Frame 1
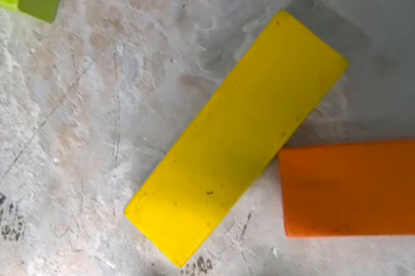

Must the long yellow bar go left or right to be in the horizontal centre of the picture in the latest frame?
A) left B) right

A

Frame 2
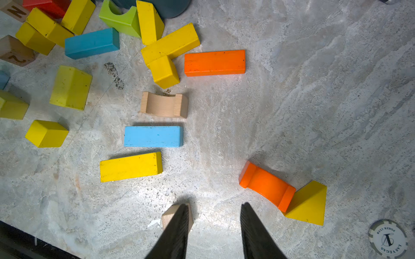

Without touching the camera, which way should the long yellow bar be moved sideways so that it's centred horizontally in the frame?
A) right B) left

A

